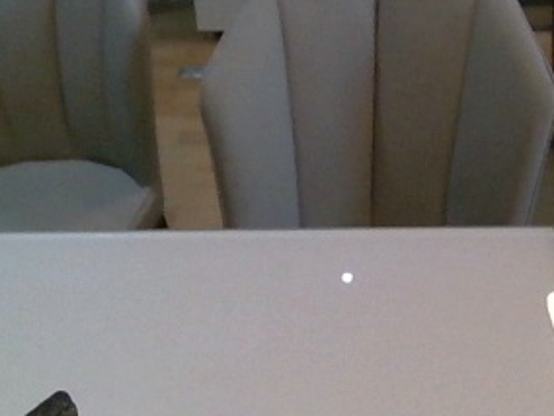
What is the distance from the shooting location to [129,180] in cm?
149.6

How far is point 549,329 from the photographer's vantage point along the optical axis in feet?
2.136

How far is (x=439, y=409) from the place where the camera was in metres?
0.579

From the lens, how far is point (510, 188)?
40.53 inches

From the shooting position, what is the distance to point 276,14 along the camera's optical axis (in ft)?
3.392

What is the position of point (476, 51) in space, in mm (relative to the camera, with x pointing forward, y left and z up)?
(1010, -262, 203)

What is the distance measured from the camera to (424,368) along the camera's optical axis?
62.0cm

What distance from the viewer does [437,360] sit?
626 millimetres

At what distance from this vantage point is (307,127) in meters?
1.068

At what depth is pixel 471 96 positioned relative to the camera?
3.361 feet
